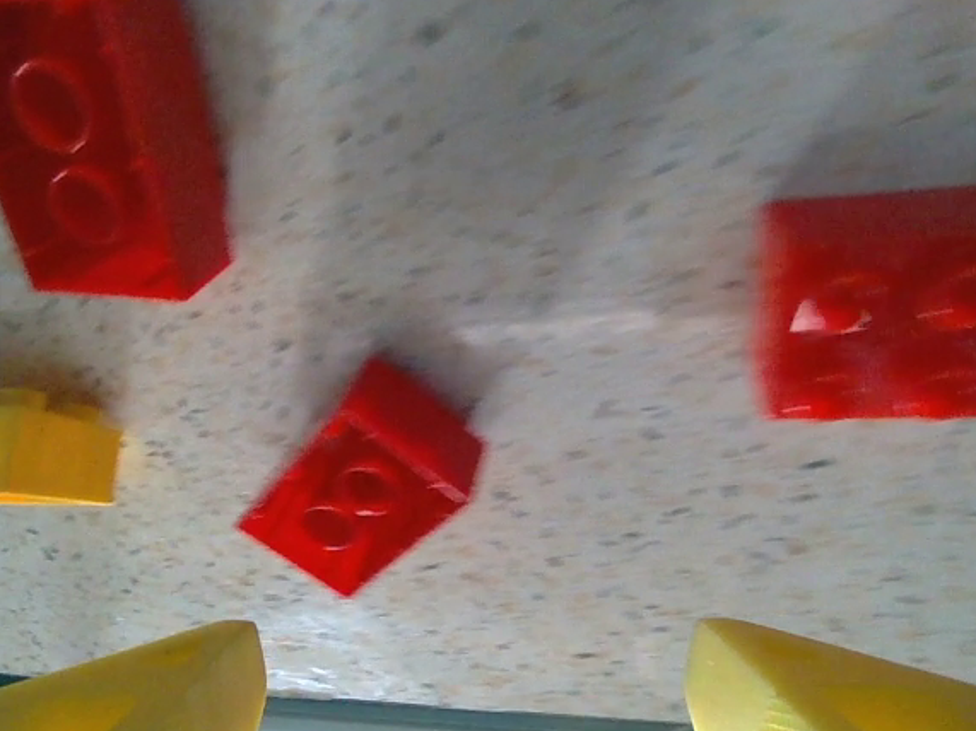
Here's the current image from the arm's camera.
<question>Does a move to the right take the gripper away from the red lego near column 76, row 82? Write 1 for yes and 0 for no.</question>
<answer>1</answer>
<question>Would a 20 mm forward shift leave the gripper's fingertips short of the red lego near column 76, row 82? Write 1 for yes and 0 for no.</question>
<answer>1</answer>
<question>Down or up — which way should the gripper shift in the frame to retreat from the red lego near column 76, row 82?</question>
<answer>down</answer>
